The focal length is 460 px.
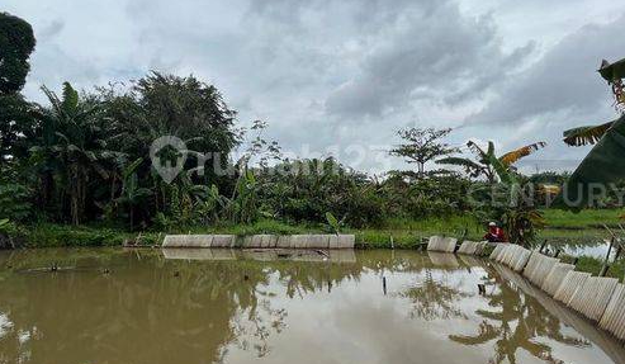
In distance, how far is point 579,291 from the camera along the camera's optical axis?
7829 millimetres

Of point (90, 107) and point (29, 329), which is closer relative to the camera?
point (29, 329)

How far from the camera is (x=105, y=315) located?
294 inches

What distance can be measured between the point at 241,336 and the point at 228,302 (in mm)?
2036

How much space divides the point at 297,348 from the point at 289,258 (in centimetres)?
824

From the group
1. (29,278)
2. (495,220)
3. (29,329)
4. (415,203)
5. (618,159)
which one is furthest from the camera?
(415,203)

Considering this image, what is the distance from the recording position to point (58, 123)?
648 inches

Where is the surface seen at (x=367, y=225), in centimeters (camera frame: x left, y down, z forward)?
(-221, 178, 1978)

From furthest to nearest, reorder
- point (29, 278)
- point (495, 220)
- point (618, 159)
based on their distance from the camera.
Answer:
point (495, 220) → point (29, 278) → point (618, 159)

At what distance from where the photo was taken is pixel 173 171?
1784 cm

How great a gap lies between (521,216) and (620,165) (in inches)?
423

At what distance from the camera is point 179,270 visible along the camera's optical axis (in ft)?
38.0

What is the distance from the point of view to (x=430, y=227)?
19.4 metres

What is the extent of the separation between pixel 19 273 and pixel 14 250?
5.03 meters

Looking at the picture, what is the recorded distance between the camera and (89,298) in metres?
8.46

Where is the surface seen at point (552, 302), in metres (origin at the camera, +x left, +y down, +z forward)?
(-4.18, 2.10, 8.72)

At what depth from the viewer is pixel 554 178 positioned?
11534 mm

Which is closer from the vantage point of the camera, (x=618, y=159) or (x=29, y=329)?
(x=618, y=159)

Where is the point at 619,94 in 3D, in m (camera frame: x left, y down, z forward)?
(-4.68, -1.36, 7.56)

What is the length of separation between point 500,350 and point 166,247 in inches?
475

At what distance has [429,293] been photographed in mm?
9364

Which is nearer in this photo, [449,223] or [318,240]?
[318,240]

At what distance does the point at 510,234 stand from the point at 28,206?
15886 mm
